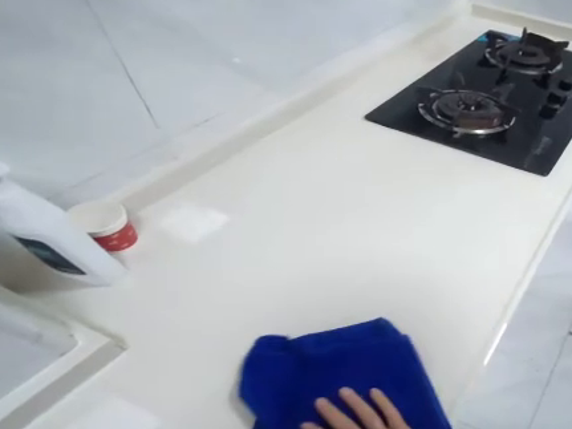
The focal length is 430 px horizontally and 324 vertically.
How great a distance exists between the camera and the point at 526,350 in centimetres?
121.3

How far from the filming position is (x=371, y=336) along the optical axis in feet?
1.74

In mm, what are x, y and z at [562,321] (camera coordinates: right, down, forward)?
(923, 485, 1258)

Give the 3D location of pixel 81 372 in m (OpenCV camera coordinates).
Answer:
(-0.211, 0.230, 0.553)

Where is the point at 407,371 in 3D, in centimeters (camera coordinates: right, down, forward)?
(14.3, 25.5, 49.9)

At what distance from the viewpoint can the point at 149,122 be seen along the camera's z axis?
0.70 m

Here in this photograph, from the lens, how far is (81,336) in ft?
1.83

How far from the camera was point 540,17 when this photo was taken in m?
1.18

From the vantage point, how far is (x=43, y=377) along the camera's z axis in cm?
52.0

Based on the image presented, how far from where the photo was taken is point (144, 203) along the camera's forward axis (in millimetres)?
772

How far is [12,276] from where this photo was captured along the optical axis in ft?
2.11

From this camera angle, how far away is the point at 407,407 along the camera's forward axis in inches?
18.08
